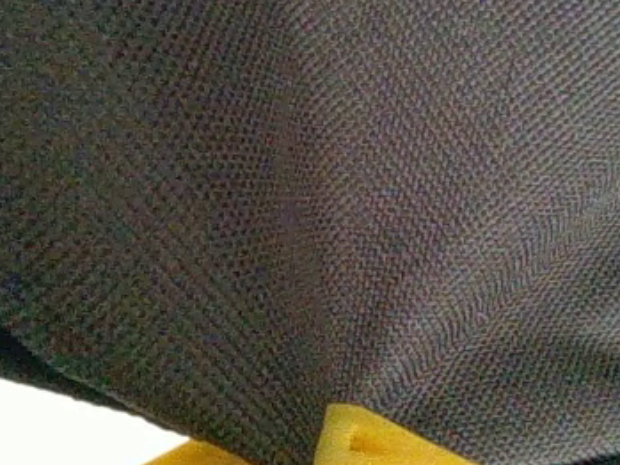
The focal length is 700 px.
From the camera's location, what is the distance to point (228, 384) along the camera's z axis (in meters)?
0.08

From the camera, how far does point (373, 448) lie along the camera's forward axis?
8.2cm

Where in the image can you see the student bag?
(295, 82)

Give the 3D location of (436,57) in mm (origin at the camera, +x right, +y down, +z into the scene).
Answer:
(19, -27, 106)

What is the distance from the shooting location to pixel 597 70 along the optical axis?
110mm

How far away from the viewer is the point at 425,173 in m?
0.11

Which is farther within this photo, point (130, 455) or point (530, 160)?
point (130, 455)

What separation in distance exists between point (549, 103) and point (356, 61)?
0.107 ft

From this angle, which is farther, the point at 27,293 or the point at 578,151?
the point at 578,151

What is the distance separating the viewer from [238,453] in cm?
7.8

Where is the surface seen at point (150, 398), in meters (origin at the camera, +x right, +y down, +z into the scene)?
(-0.018, 0.019, 0.082)

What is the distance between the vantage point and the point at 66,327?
3.07 inches

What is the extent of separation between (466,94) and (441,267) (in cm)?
2.9

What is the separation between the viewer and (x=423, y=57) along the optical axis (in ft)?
0.35

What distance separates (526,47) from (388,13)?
2.3 cm

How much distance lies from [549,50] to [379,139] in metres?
0.03

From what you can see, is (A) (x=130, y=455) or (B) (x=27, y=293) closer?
(B) (x=27, y=293)

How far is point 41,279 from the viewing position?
77mm
